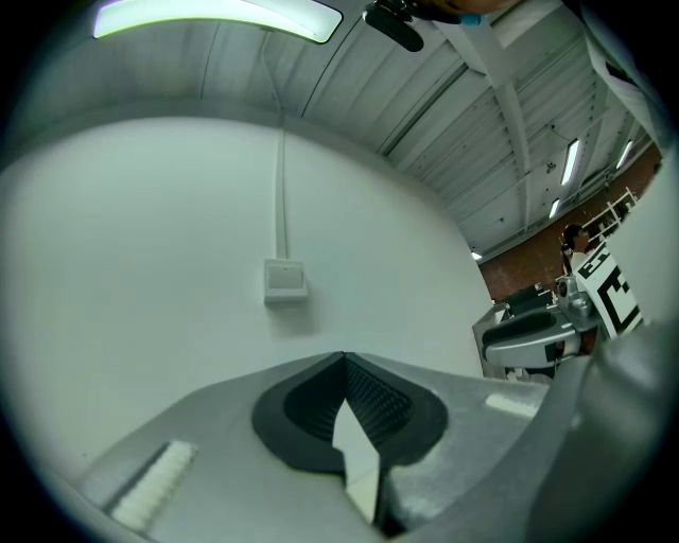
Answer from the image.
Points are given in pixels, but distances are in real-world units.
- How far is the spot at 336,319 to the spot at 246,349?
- 20.3 cm
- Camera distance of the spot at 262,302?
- 30.2 cm
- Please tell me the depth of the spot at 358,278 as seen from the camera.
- 45.6 cm
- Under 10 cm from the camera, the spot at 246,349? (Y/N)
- N
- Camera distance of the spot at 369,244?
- 54.9 cm
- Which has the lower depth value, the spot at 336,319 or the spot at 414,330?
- the spot at 336,319
